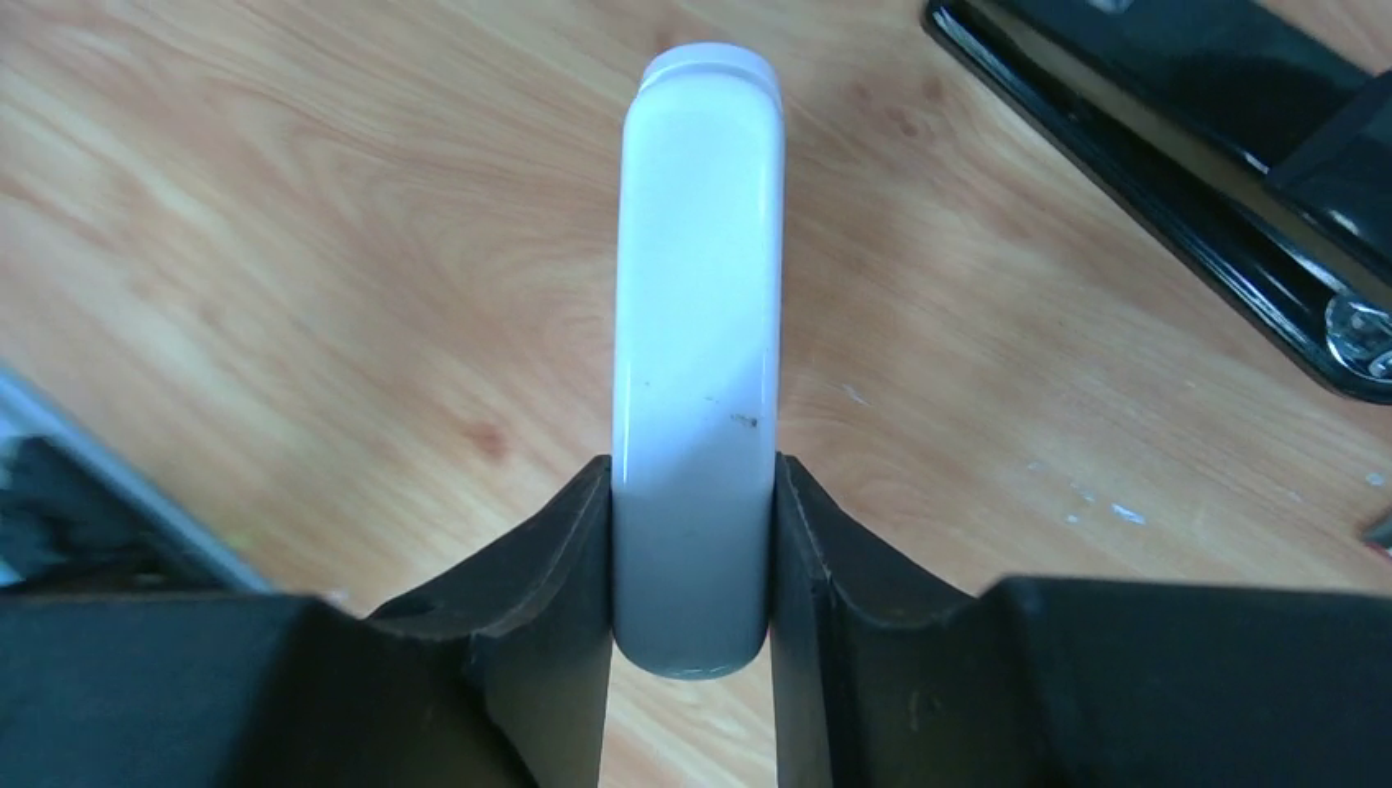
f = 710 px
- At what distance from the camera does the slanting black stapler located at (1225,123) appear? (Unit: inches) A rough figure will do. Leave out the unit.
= 5
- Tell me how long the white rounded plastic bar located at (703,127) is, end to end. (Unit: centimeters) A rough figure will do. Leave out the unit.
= 11
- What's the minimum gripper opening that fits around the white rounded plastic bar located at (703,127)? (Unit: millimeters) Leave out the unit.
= 27
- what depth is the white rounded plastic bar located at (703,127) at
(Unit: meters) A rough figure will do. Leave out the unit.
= 0.11
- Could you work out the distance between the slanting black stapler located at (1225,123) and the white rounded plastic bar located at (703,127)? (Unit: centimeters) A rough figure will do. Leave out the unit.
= 10
